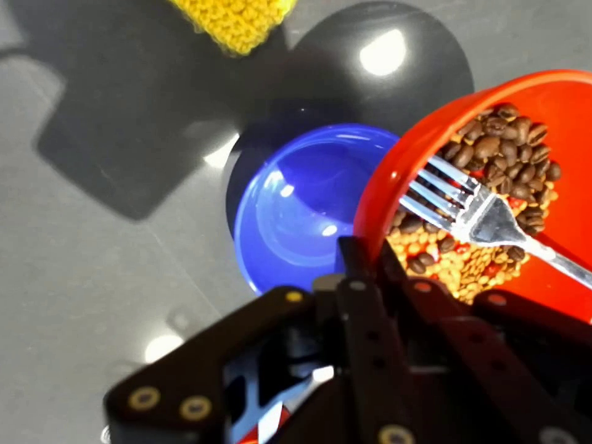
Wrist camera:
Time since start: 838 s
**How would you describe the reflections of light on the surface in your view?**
Several bright, glaring spots

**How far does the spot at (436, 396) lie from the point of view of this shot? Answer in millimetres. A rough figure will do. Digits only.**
89

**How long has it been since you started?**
838 seconds

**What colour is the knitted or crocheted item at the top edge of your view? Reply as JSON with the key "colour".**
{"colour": "yellow"}

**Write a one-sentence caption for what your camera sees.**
A black gripper holds a tilted bowl of coffee beans and other small pieces, with a fork in it, beside another bowl on a grey surface.

